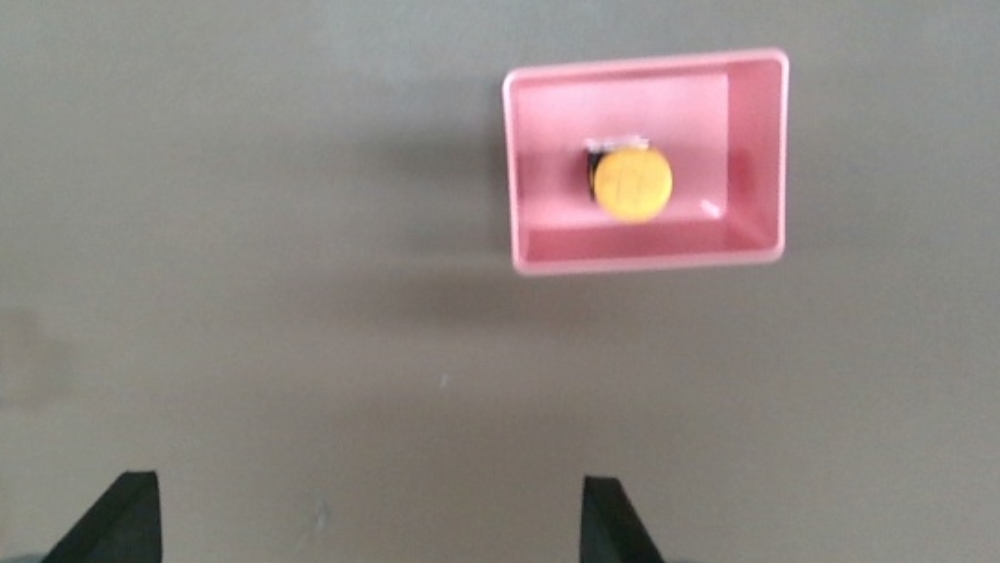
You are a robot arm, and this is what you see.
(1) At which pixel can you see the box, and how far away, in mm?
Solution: (x=754, y=141), 406 mm
